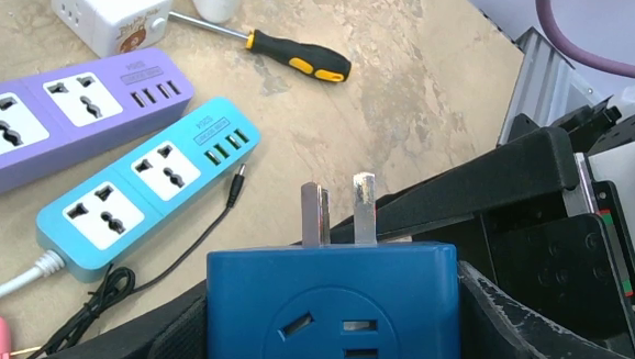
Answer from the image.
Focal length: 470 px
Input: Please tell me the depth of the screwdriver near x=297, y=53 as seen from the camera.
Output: In this image, the depth of the screwdriver near x=297, y=53 is roughly 44.6 centimetres.
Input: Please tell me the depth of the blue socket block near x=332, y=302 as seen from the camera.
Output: In this image, the depth of the blue socket block near x=332, y=302 is roughly 10.9 centimetres.
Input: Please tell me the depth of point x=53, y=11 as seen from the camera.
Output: In this image, the depth of point x=53, y=11 is roughly 38.3 centimetres.
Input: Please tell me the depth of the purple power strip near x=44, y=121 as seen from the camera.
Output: In this image, the depth of the purple power strip near x=44, y=121 is roughly 29.7 centimetres.
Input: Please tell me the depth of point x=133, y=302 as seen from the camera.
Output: In this image, the depth of point x=133, y=302 is roughly 32.3 centimetres.
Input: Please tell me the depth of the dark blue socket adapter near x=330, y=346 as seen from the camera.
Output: In this image, the depth of the dark blue socket adapter near x=330, y=346 is roughly 10.8 centimetres.
